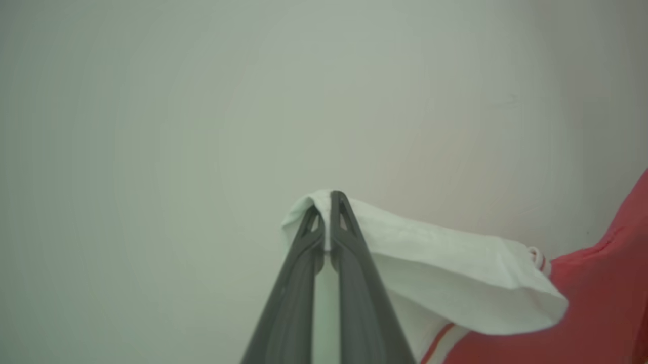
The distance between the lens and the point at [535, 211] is 0.449 m.
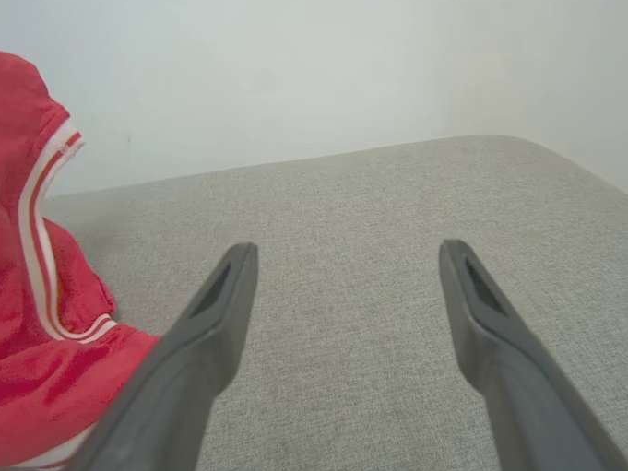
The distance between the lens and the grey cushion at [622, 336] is 0.225 m.
